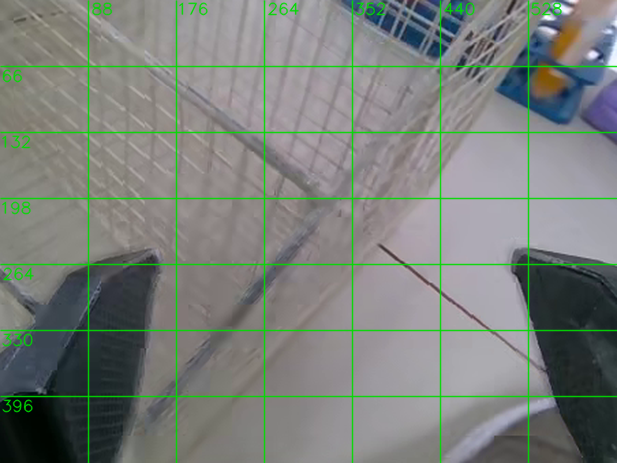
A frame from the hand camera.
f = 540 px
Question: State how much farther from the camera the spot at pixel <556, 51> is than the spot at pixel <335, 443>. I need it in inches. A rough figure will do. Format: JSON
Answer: {"value_in": 7}

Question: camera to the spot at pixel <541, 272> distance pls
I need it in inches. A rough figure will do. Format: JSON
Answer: {"value_in": 4}

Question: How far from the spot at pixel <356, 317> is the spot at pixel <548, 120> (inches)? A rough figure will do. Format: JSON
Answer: {"value_in": 11}

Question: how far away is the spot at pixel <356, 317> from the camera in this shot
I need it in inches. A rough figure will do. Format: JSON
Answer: {"value_in": 11}

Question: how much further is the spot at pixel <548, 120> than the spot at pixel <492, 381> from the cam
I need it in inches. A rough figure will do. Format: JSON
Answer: {"value_in": 7}

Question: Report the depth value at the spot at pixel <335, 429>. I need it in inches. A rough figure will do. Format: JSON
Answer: {"value_in": 10}

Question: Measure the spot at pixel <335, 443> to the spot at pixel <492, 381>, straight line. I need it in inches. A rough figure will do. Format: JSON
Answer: {"value_in": 4}

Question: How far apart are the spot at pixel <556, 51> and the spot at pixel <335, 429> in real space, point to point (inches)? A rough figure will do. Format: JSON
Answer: {"value_in": 14}

